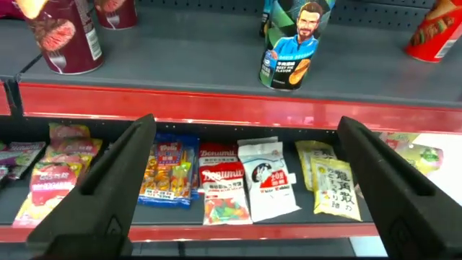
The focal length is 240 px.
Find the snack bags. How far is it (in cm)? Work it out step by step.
Pixel: (216, 184)
Opposite edges: (223, 162), (227, 223)
Size in pixels = √((227 − 223)² + (223 − 162)²) = 61 px
Physical size ≈ 16.1 cm
Distance = focal length × physical size / size in pixels = 240 × 16.1 / 61 = 63.3 cm
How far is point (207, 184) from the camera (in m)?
0.63
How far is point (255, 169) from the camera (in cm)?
66.7
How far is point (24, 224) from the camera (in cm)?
56.8
